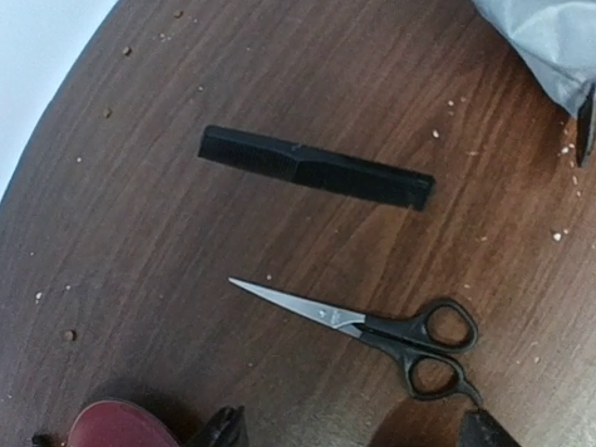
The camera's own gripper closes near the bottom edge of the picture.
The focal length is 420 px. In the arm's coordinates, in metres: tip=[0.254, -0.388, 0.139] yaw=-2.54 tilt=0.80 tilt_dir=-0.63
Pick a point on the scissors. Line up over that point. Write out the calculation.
Scissors: at (408, 339)
Going straight down, the gripper lands at: (429, 386)
Gap right in the image ≈ -0.010 m
Gap up in the image ≈ 0.025 m
Image right, in the arm's axes = (cos(yaw), sin(yaw)) = (cos(-2.54), sin(-2.54)) = (-0.824, -0.566)
Image up, in the arm's axes = (-sin(yaw), cos(yaw)) = (0.566, -0.824)
Move = gap right * image right + gap up * image up = -0.010 * (-0.824, -0.566) + 0.025 * (0.566, -0.824) = (0.022, -0.015) m
Target = tip + move = (0.254, -0.388) + (0.022, -0.015) = (0.276, -0.403) m
Length of the move = sqrt(0.022^2 + (-0.015)^2) = 0.027 m
Already lined up (within 0.02 m)? 0.027 >= 0.02, so no
